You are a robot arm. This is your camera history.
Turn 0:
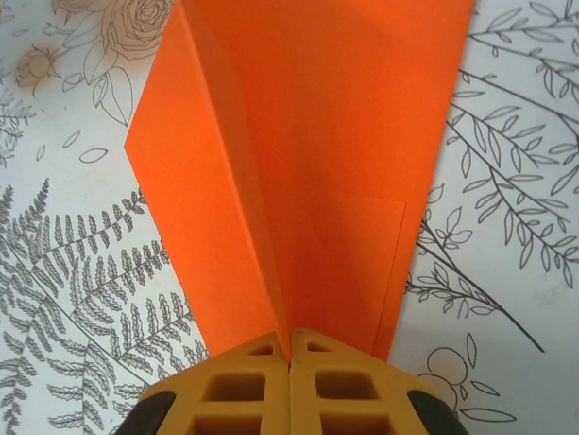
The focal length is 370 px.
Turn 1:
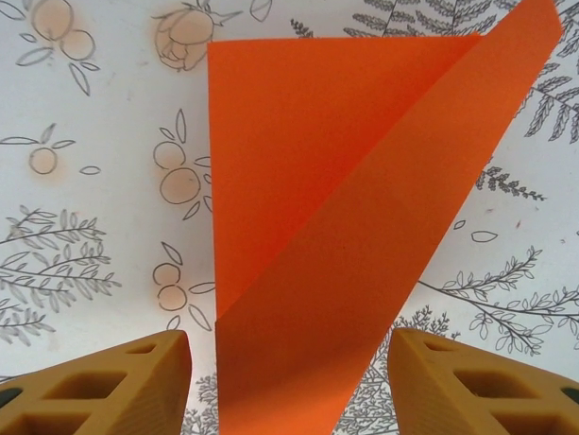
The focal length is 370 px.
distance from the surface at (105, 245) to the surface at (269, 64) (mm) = 76
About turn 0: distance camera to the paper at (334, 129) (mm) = 99
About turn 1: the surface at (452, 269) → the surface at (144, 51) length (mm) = 119
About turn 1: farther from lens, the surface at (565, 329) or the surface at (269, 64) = surface at (565, 329)
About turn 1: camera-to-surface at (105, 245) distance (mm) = 119
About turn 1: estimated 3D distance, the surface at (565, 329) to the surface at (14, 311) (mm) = 187
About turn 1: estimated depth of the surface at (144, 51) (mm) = 111
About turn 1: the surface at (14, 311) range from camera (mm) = 122
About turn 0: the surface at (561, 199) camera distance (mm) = 84
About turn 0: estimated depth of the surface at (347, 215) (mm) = 97
